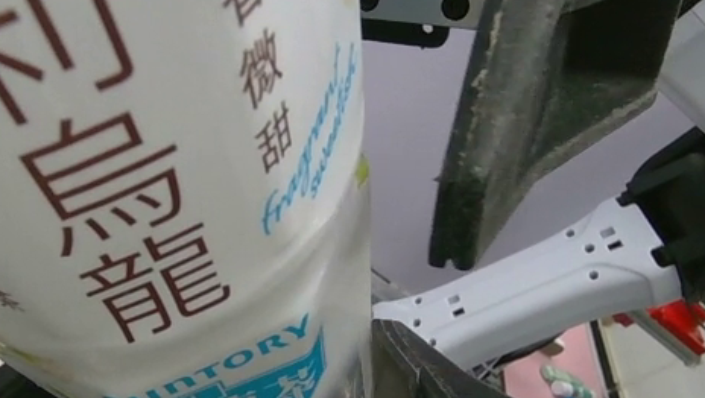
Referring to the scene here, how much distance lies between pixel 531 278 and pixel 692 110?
0.152 metres

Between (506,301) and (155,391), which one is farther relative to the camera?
(506,301)

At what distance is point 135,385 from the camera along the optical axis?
88mm

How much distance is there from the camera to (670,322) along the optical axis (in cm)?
129.9

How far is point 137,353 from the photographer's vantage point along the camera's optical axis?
83 mm

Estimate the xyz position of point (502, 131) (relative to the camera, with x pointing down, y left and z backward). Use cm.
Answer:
(-0.7, -1.6, -7.5)

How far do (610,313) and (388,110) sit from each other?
347 mm

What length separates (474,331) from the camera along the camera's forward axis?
449 mm

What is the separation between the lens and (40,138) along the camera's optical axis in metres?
0.058

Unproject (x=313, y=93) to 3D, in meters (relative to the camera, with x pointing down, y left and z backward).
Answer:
(-0.012, 0.005, -0.075)

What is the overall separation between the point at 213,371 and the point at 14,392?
1.25 inches

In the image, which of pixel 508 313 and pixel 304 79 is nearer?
pixel 304 79

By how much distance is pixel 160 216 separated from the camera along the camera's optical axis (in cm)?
6.9

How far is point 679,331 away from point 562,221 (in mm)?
712

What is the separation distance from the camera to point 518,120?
0.080 m

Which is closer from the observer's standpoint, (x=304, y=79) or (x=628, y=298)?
(x=304, y=79)

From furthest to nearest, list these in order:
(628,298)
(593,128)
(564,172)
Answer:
1. (564,172)
2. (628,298)
3. (593,128)

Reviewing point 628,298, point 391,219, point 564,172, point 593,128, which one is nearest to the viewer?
point 593,128

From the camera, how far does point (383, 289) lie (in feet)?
2.682

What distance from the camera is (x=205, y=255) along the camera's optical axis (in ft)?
0.248

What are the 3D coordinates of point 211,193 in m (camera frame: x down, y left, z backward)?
(-0.001, 0.015, -0.070)

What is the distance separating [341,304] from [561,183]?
66.7 cm

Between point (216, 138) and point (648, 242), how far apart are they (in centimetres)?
40.8
